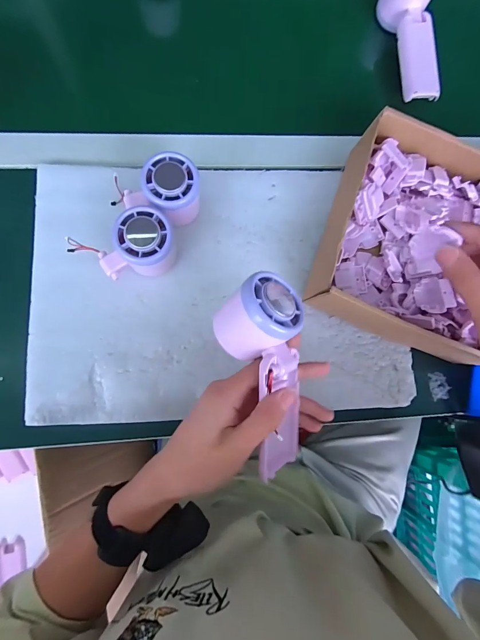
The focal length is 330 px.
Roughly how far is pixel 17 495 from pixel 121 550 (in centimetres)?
52.4

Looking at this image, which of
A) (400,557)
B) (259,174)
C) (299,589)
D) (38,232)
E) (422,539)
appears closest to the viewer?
(299,589)

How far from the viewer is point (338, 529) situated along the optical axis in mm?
418

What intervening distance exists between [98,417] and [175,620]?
0.185m

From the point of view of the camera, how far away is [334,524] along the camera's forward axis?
42.2 cm

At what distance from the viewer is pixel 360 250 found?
376mm

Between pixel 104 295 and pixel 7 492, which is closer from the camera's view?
pixel 104 295

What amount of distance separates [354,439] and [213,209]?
1.412 feet

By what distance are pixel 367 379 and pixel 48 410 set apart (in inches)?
13.29

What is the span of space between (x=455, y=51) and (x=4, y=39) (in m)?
0.806

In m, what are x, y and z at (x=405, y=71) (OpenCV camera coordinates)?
(0.201, -0.300, 0.402)

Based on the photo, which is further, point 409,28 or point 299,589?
point 409,28

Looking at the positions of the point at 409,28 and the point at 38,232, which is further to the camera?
the point at 409,28

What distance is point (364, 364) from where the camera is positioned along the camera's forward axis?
37.0 centimetres

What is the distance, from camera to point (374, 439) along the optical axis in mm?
545

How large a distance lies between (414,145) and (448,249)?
18.6 centimetres

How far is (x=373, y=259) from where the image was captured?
0.367 m

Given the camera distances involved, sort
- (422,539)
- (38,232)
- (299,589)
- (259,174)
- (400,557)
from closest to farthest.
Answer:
(299,589), (400,557), (38,232), (259,174), (422,539)

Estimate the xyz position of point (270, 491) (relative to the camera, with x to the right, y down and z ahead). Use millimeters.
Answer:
(41, 231, 447)

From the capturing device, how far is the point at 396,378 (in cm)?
36.9

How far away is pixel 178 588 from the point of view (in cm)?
25.4

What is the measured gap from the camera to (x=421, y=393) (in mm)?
376

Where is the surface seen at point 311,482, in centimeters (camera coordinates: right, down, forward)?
(10.1, 23.0, 47.0)
